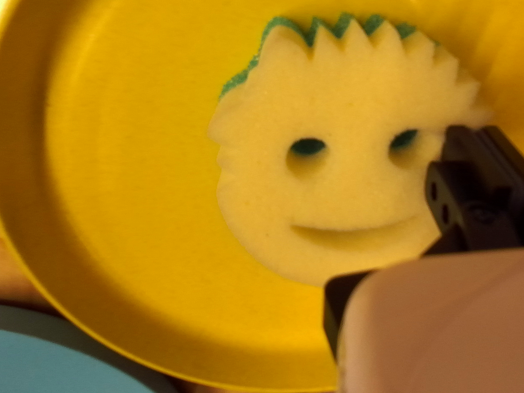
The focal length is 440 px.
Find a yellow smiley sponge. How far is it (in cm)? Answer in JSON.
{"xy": [342, 103], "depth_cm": 14.4}
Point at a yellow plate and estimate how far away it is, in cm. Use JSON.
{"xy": [136, 17], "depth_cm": 16.1}
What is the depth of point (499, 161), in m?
0.127
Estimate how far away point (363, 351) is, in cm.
6.6
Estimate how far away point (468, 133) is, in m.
0.141
